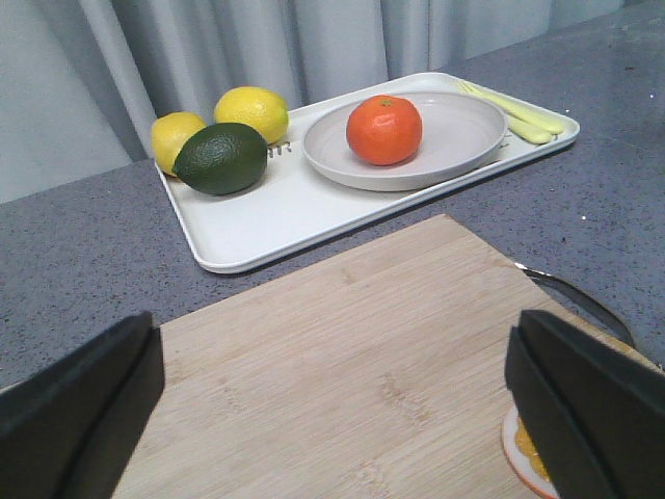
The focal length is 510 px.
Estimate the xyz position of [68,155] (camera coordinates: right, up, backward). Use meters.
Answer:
(-0.286, 0.077, -0.554)

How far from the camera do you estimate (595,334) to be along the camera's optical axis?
26.8 cm

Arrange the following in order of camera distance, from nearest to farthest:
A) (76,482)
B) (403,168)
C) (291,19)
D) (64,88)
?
1. (76,482)
2. (403,168)
3. (64,88)
4. (291,19)

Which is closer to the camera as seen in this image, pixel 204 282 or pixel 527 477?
pixel 527 477

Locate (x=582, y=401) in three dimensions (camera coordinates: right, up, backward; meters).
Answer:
(0.038, -0.027, -0.079)

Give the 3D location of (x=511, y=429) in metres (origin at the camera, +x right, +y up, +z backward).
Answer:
(0.081, -0.092, -0.232)

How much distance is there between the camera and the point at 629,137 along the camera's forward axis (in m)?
0.480

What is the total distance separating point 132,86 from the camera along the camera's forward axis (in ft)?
1.841

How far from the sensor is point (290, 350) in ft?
0.965

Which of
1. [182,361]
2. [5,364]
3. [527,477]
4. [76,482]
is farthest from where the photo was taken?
[5,364]

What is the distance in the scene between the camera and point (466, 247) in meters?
0.350

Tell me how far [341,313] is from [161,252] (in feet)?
0.618

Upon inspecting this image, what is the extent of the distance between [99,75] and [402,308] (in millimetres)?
440

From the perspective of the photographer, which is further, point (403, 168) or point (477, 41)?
point (477, 41)

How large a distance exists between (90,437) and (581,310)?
29.6cm

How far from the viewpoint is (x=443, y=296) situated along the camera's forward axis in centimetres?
31.4

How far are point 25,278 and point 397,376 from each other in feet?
1.071

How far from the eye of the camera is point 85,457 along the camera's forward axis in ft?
0.247

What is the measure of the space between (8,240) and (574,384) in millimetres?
522

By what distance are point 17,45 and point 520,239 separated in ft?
1.595

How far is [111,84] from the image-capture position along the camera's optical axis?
0.564 metres

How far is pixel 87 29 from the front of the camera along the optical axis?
53.1 centimetres

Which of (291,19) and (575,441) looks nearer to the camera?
(575,441)
